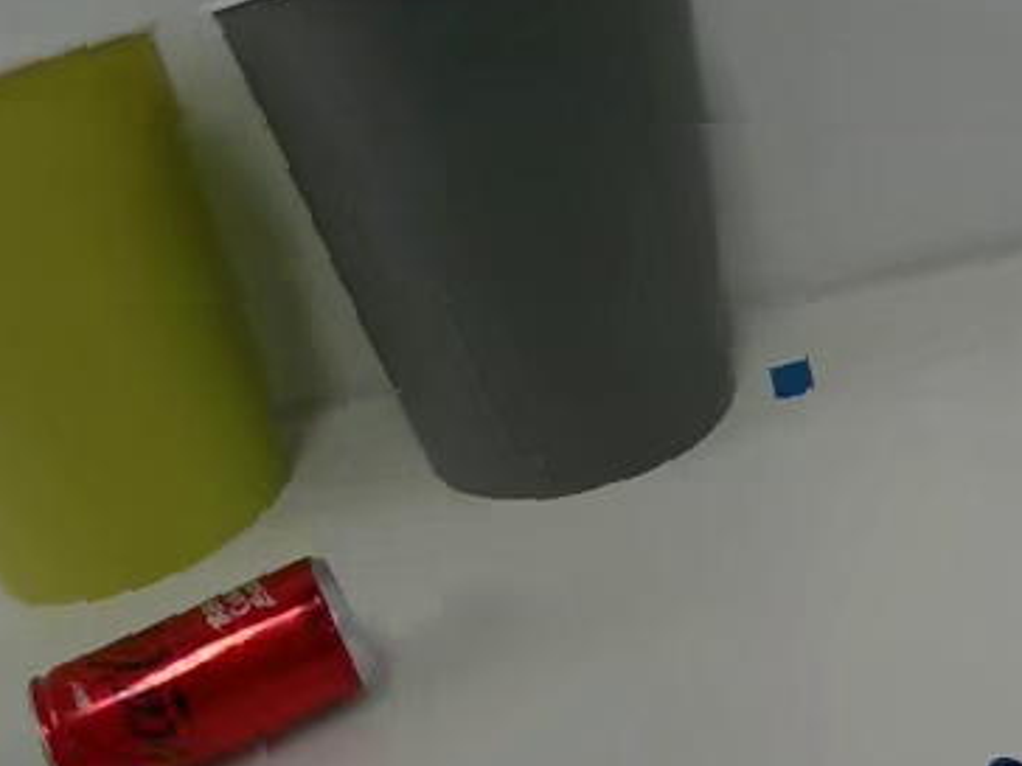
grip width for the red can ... 51 mm
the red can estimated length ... 104 mm
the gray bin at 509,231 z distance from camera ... 423 mm
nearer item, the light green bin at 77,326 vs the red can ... the red can
